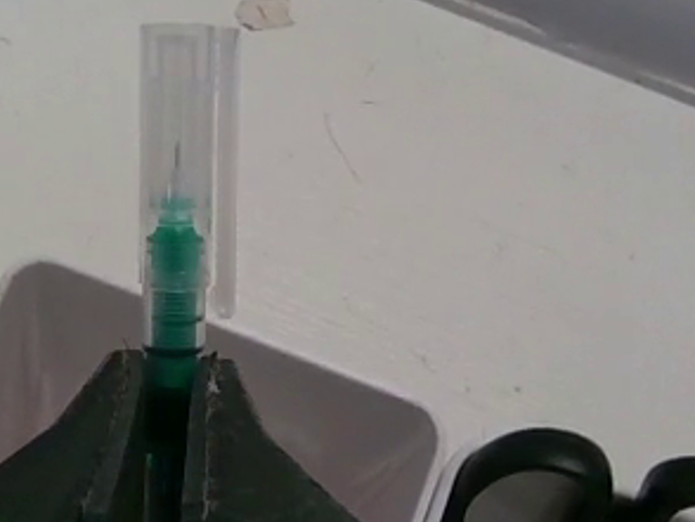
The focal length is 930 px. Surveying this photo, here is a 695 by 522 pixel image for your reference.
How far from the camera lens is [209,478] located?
0.303 ft

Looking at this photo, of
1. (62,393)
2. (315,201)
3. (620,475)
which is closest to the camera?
(62,393)

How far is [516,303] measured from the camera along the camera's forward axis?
0.39m

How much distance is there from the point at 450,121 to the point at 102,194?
0.17 metres

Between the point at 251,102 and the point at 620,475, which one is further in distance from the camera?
the point at 251,102

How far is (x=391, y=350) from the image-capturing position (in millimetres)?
358

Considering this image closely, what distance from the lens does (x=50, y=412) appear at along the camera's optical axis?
234 millimetres

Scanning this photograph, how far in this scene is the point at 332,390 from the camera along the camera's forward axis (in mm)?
195

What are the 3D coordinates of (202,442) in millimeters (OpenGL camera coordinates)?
(-16, -20, -103)

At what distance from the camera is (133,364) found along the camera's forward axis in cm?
13.5

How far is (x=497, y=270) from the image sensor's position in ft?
1.30

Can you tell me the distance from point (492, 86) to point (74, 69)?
19.7cm

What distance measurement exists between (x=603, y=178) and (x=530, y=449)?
0.931ft

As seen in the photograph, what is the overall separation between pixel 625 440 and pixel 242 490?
0.30 meters

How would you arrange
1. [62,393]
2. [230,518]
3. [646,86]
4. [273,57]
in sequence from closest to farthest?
1. [230,518]
2. [62,393]
3. [273,57]
4. [646,86]

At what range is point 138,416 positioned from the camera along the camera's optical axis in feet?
0.37

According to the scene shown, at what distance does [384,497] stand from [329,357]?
144 millimetres

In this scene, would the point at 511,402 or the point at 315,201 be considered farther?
the point at 315,201

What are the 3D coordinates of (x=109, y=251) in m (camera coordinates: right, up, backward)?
(-0.090, 0.004, -0.346)

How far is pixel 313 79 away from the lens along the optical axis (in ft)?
1.40

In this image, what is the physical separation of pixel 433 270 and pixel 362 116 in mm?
83

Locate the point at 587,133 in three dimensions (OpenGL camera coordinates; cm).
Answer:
(11.0, 6.0, -45.5)

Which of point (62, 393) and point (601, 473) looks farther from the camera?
point (62, 393)
